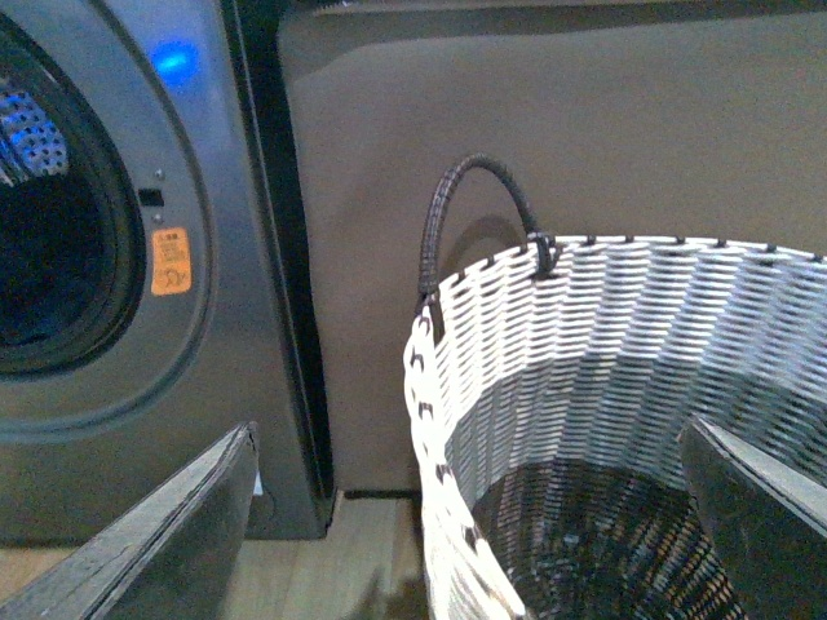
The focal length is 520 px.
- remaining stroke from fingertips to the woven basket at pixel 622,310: 243 millimeters.
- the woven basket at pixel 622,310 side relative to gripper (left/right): Right.
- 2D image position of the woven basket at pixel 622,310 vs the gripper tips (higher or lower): Higher.
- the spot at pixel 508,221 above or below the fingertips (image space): Above.
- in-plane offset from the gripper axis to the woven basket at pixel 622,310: 139 millimeters to the right, 110 millimeters down.
